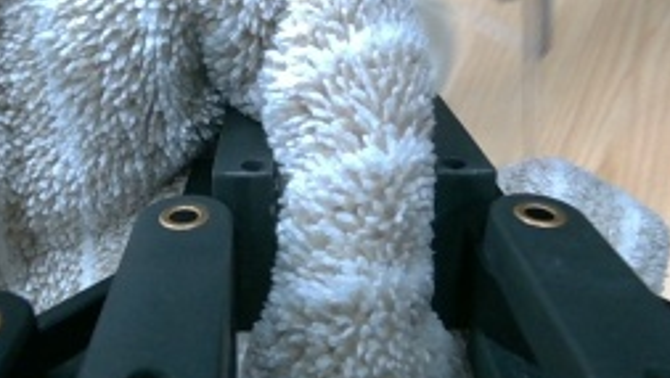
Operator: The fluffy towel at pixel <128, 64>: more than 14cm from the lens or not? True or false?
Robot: false
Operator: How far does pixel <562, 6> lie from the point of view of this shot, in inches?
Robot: 11.3in
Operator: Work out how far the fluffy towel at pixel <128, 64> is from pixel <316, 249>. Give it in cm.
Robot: 3.7cm
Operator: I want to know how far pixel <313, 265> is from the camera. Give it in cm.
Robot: 7.8cm
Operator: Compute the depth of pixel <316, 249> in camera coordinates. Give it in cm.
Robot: 7.8cm
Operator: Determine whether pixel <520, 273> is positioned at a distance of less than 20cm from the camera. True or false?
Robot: true
